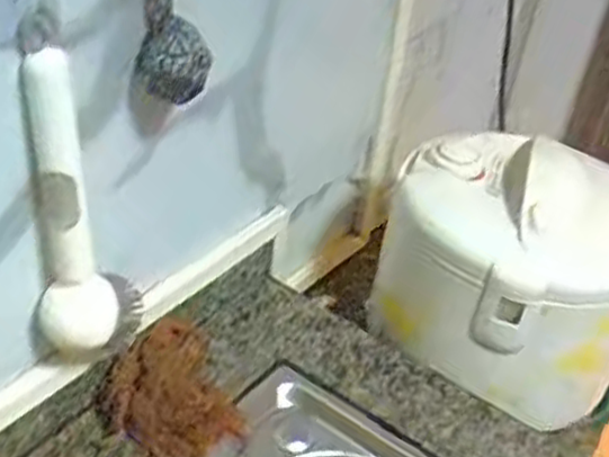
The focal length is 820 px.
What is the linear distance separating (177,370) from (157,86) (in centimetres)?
26.7

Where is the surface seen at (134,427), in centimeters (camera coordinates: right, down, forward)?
(-14.3, 16.8, 69.1)

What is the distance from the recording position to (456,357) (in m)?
0.988

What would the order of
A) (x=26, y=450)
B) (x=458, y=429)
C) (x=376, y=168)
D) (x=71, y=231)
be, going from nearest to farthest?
1. (x=71, y=231)
2. (x=26, y=450)
3. (x=458, y=429)
4. (x=376, y=168)

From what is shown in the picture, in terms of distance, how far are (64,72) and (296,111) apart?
0.612m

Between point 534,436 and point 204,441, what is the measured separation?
304 millimetres

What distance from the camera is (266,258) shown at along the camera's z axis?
34.77 inches

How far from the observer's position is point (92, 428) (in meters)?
0.691

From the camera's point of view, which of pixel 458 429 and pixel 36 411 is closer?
pixel 36 411

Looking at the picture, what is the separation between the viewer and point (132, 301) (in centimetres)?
63.8

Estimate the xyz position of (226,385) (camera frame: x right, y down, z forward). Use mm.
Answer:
(-73, 147, 768)

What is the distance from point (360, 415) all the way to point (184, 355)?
17.1cm

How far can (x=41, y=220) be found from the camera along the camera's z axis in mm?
584

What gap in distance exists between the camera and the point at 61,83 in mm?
513

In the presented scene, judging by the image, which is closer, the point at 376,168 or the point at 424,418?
the point at 424,418

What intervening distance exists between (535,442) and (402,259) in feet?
0.845

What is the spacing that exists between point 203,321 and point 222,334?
2.3cm

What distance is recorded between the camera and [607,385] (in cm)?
93.0

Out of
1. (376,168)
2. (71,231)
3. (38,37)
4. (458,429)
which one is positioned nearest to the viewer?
(38,37)

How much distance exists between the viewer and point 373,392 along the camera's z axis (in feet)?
2.541

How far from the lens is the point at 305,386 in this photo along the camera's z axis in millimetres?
766

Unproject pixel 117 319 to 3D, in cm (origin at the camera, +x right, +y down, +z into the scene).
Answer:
(-14.2, 6.9, 61.9)

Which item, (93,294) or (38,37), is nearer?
(38,37)
